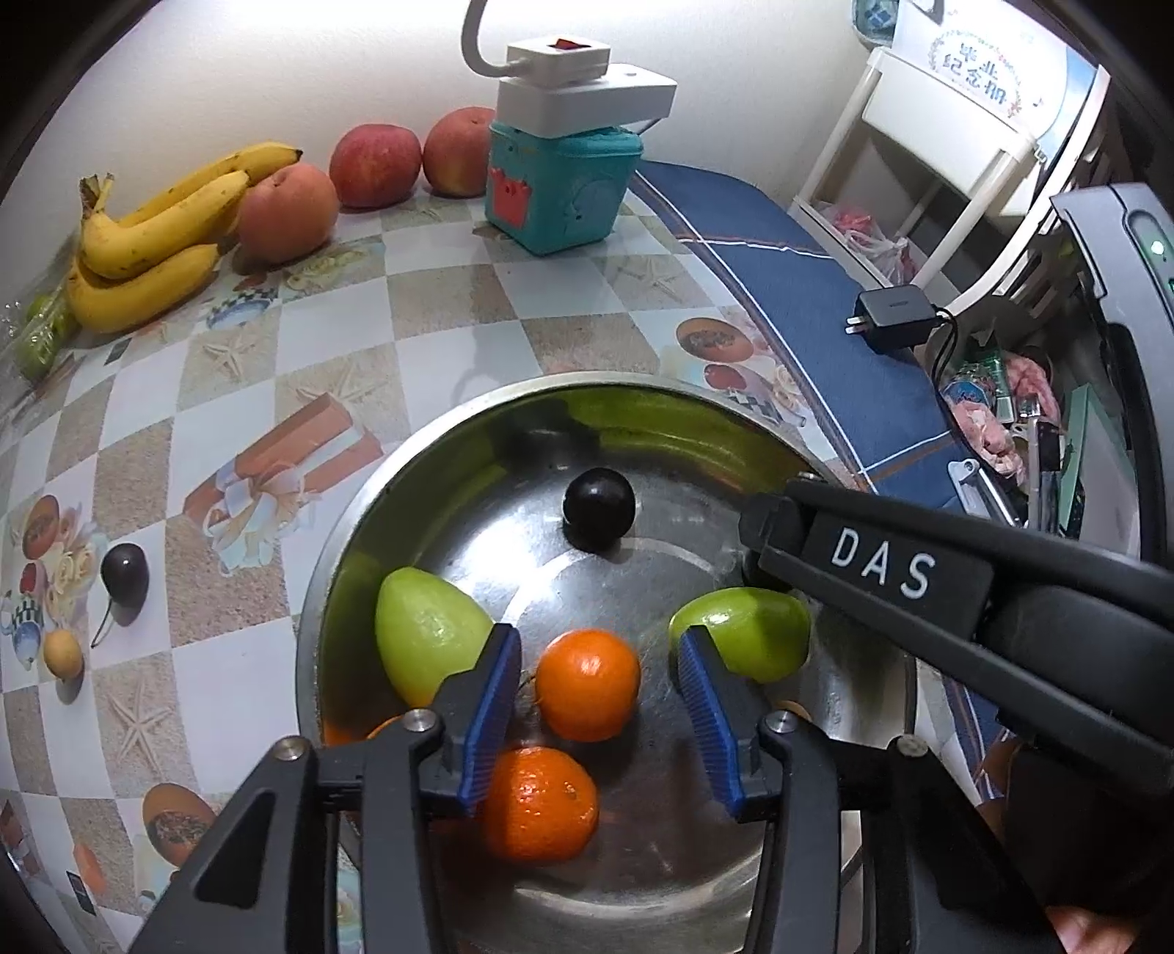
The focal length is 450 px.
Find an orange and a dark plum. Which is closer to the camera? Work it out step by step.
Orange: at (588, 683), depth ~ 12.0 cm
Dark plum: at (599, 508), depth ~ 16.8 cm
Comparison: 12.0 < 16.8
Answer: orange
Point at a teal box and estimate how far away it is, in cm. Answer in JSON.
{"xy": [562, 191], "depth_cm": 21.3}
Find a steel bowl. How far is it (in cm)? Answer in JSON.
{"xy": [470, 441], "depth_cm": 16.0}
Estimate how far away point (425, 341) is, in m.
0.20
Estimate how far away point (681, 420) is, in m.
0.19
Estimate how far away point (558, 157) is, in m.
0.19
